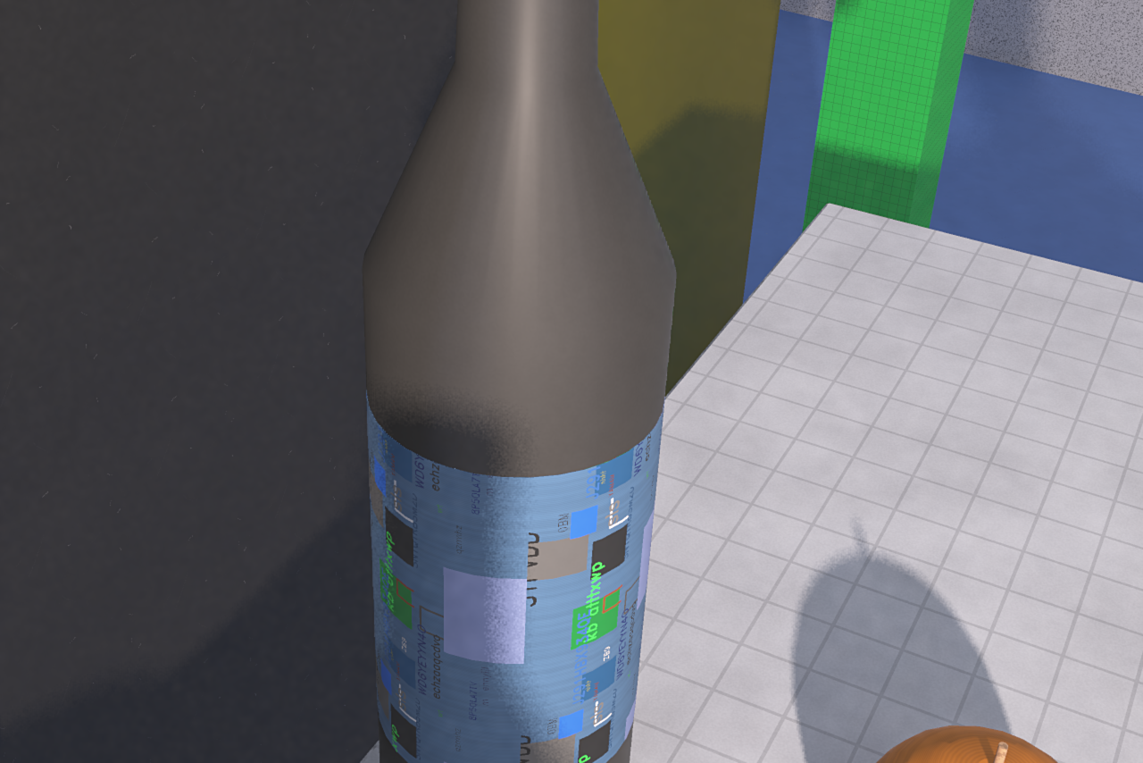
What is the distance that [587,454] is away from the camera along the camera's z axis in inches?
14.04

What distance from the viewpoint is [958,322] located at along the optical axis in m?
0.719

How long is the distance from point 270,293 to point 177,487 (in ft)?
0.333

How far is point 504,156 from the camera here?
328 mm

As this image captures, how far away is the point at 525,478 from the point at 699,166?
5.138 feet

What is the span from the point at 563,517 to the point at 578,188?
82 mm

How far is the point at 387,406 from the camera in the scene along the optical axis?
36.3cm

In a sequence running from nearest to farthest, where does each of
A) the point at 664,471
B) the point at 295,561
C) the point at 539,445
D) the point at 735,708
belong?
the point at 539,445 < the point at 735,708 < the point at 664,471 < the point at 295,561

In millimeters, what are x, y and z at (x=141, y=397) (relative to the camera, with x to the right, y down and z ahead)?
(-186, 7, 655)

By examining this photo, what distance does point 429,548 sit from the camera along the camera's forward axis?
374mm

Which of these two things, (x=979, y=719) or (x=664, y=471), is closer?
(x=979, y=719)

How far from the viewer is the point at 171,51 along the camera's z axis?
1.993 ft

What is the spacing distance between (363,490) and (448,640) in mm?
488

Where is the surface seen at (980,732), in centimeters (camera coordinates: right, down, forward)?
(11.3, 9.7, 41.7)

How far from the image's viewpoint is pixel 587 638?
392 mm

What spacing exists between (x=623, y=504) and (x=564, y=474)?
2.4 centimetres

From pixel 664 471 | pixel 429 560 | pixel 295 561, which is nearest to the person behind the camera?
pixel 429 560

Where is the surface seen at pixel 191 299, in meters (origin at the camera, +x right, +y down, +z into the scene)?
(-0.168, -0.036, 0.667)

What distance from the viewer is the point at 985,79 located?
307.0 centimetres

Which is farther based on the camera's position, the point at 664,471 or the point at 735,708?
the point at 664,471

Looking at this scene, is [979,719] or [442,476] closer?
[442,476]

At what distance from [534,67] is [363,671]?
0.674 m

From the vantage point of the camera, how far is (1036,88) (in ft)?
9.983
